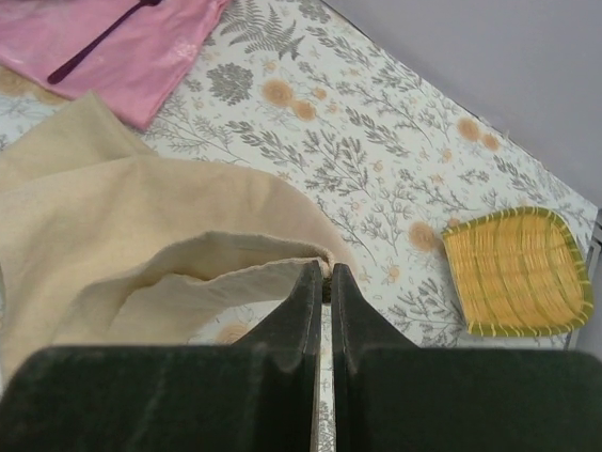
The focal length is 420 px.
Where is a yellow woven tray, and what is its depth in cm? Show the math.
Position in the image: (519, 270)
Opposite edges: (501, 211), (538, 336)
Size in the image = sqrt((538 - 501)^2 + (336 - 211)^2) = 130 px
True size ≈ 16.1 cm
Depth = focal length * true size / size in the image = 420 * 16.1 / 130 = 52.0 cm
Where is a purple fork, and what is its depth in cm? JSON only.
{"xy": [113, 25], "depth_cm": 49.0}
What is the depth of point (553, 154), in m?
0.65
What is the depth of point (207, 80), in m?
0.51
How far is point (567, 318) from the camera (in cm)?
53.5
